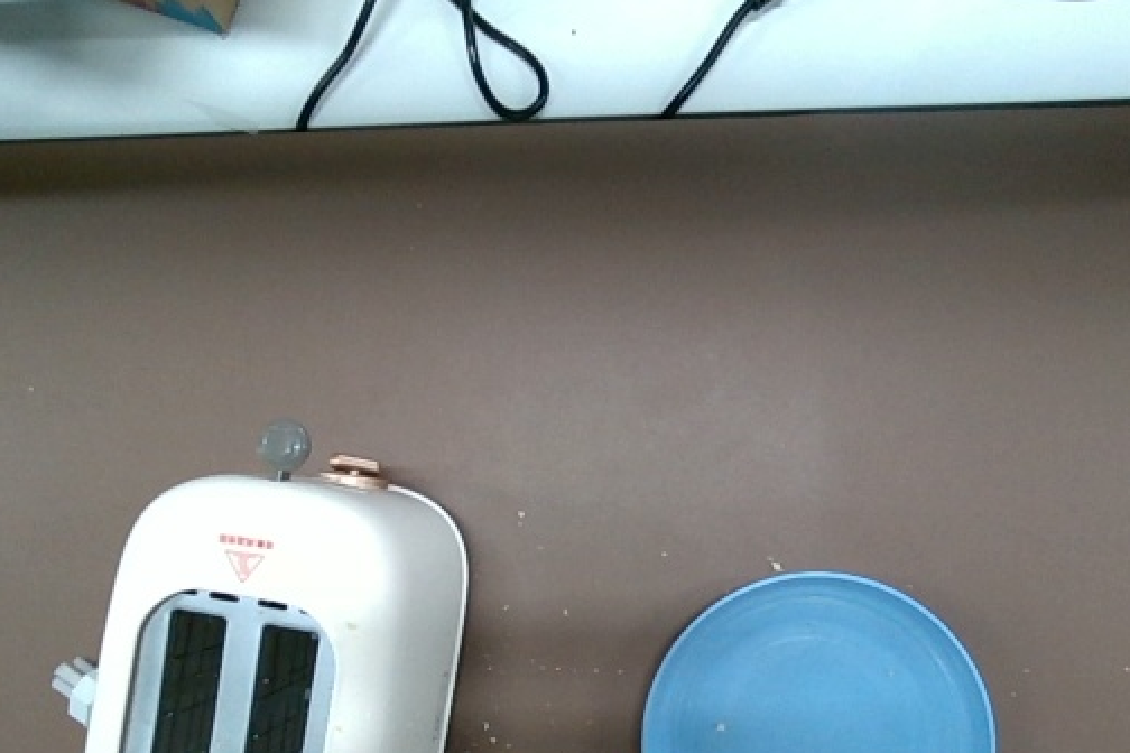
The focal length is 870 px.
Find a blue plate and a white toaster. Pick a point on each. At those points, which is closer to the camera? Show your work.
Blue plate: at (819, 693), depth ≈ 50.6 cm
White toaster: at (270, 682), depth ≈ 37.9 cm
Compare the depths: 37.9 < 50.6
Closer: white toaster
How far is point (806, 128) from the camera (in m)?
0.52
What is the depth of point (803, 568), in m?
0.52
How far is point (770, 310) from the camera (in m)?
0.52
